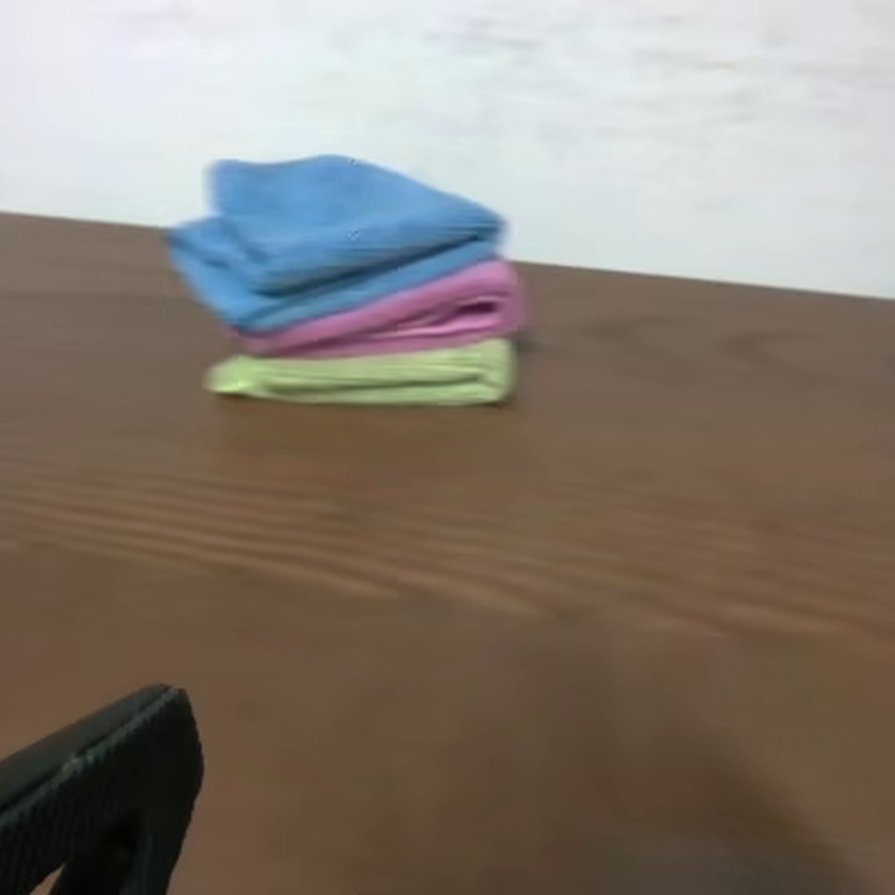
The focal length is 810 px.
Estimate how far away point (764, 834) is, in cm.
24.9
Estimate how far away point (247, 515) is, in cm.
35.7
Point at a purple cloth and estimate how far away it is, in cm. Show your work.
Pixel: (466, 309)
Endpoints: (270, 354), (523, 291)
Span in pixels = sqrt((523 - 270)^2 + (354 - 291)^2) = 261 px
Real span: about 13.8 cm
Depth = focal length * real span / span in pixels = 810 * 13.8 / 261 = 42.8 cm
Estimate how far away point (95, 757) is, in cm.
7.6
